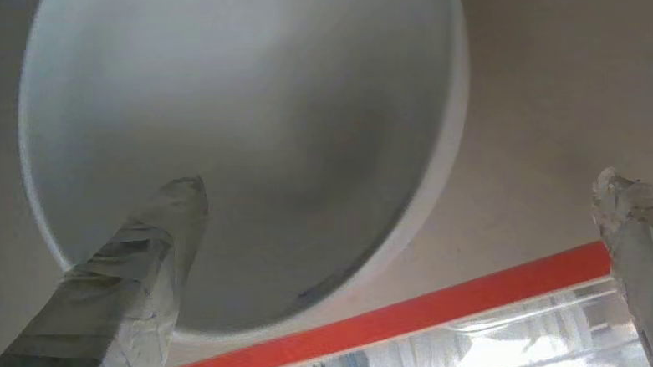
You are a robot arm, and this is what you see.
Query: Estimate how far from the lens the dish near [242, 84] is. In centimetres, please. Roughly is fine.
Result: 17 centimetres
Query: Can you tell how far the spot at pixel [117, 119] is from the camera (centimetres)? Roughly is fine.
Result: 17 centimetres
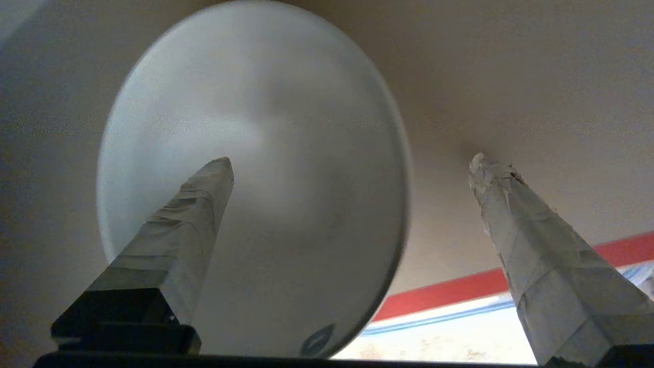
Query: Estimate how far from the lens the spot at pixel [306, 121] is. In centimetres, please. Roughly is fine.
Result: 15 centimetres
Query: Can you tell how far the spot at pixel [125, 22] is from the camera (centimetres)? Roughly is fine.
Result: 22 centimetres
